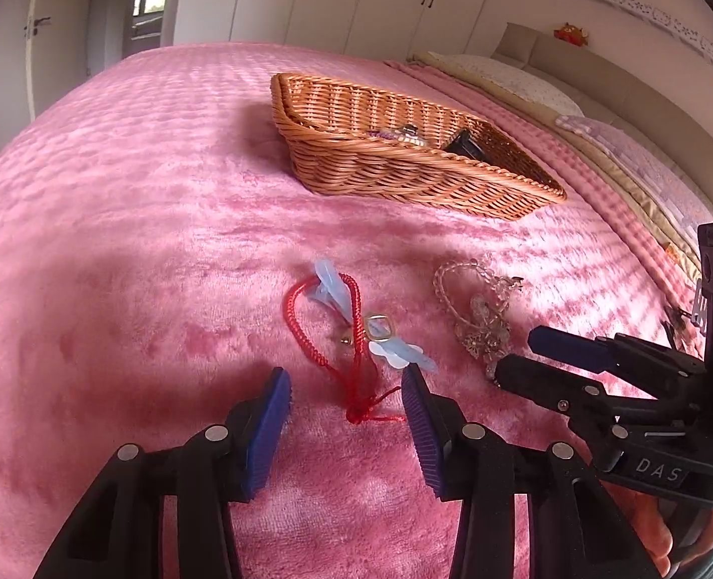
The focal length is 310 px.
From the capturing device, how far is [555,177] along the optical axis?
0.578m

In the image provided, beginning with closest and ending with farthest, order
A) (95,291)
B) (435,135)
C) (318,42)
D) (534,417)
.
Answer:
(95,291), (534,417), (435,135), (318,42)

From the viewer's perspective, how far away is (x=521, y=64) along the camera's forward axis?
125.7cm

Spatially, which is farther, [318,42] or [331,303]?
[318,42]

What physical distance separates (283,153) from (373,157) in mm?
108

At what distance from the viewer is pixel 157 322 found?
120mm

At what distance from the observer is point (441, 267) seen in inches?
7.93

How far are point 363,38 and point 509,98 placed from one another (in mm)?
1318

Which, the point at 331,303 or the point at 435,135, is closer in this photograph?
the point at 331,303

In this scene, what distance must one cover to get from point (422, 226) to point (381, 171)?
0.053 meters

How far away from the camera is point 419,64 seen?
1.247 meters

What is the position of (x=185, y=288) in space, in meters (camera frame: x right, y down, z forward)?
(-0.084, -0.001, 0.136)

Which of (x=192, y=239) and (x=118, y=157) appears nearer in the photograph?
(x=192, y=239)

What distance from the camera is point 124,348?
0.106 metres

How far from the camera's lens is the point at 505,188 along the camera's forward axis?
8.93 inches

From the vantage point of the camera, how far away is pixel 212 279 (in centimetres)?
14.4

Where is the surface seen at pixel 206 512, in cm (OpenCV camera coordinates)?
(-3.1, 4.6, 4.6)

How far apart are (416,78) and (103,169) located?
119.4 cm

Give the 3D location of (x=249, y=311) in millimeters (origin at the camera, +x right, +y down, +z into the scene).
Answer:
(-50, 10, 140)

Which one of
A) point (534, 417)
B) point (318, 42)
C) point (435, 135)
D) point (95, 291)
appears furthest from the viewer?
point (318, 42)

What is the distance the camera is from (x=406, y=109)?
0.326 meters

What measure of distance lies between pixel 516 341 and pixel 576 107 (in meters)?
1.425
